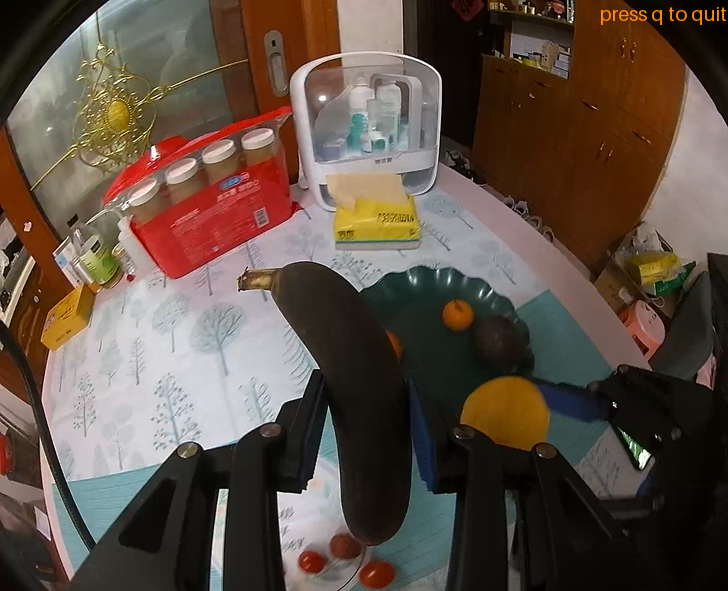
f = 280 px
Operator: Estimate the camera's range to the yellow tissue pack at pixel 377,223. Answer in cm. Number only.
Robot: 40.4
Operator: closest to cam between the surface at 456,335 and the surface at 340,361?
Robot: surface at 340,361
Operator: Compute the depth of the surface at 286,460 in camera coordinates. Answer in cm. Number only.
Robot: 6.9
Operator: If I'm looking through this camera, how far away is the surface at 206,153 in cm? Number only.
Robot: 32.8
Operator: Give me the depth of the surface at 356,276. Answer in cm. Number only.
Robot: 41.0
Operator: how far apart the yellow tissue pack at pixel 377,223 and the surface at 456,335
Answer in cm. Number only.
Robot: 19.9
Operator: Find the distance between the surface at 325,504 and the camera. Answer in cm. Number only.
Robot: 23.3
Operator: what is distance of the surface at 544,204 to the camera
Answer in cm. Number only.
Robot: 149.2
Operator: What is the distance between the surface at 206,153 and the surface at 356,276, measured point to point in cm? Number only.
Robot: 30.4
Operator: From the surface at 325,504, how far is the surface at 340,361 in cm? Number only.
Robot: 22.1
